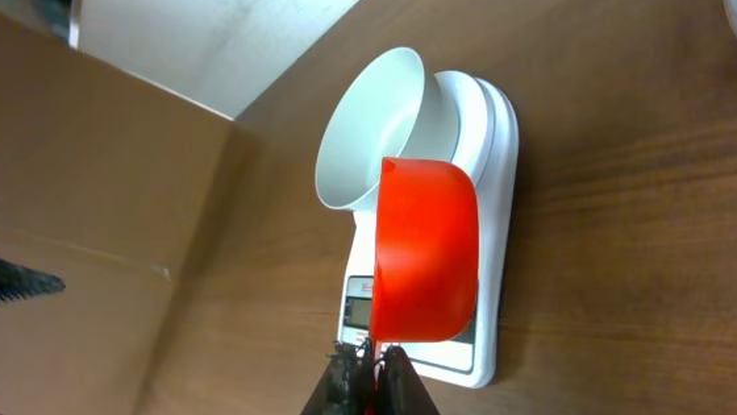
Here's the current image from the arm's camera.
Which object, the spot at pixel (562, 152) or the spot at pixel (729, 337), has more distance to the camera? the spot at pixel (562, 152)
How far back from the lens is the spot at pixel (596, 378)? 7.8 inches
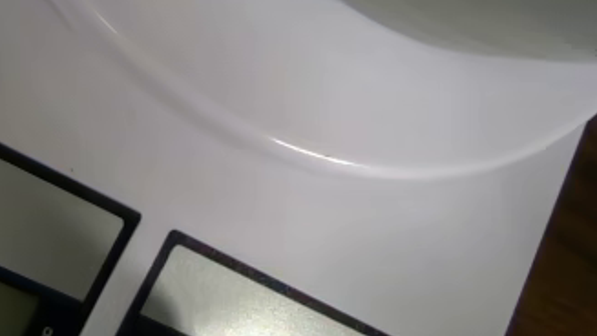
Which object, the spot at pixel (570, 187) or the spot at pixel (112, 265), has more distance to the camera? the spot at pixel (570, 187)
How far back from the lens is the spot at pixel (13, 225)? 3.4 inches
